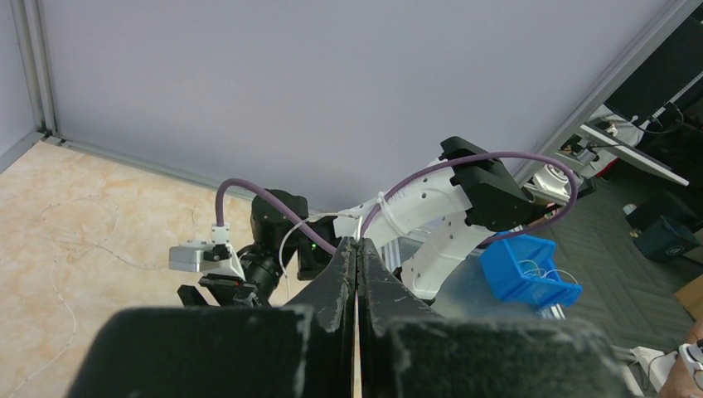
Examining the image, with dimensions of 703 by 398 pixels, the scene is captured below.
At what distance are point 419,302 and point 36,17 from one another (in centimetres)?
84.7

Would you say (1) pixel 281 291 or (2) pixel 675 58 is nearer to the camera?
(1) pixel 281 291

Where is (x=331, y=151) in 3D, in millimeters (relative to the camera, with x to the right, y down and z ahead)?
(-61, -110, 829)

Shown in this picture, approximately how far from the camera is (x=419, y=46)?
0.671 meters

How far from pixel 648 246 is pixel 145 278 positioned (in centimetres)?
414.4

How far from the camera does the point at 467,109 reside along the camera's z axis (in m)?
0.764

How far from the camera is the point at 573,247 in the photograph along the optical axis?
115.85 inches

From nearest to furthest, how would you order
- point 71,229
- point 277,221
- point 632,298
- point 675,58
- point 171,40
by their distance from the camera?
point 277,221 → point 71,229 → point 171,40 → point 675,58 → point 632,298

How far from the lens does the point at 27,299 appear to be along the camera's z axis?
1.679ft

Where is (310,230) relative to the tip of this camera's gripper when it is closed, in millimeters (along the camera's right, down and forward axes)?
(-59, 20, 299)

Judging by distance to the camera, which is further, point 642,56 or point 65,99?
point 65,99

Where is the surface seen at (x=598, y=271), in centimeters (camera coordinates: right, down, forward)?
(191.9, 57.9, 282.7)

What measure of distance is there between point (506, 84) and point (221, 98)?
58.4 cm

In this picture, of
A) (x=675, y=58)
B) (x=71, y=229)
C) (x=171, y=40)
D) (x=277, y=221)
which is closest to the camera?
(x=277, y=221)

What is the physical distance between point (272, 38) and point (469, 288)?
726 millimetres

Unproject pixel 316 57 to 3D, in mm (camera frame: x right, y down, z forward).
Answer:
(-79, -270, 683)

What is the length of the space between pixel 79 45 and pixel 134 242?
0.381 metres

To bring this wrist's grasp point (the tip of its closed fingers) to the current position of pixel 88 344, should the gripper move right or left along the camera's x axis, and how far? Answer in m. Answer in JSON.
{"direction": "left", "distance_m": 0.025}

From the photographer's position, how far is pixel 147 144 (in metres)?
0.802

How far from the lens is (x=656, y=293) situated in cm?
295.5

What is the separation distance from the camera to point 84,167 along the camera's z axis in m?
0.701

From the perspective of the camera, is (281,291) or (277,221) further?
(277,221)

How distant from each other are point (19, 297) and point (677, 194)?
5.083 metres

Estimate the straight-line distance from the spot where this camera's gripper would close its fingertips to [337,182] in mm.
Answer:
747

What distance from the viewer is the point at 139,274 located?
1.976 ft

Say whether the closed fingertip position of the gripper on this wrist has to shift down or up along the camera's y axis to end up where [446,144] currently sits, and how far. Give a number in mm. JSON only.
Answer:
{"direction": "up", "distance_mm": 90}

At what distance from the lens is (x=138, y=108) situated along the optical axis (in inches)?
29.21
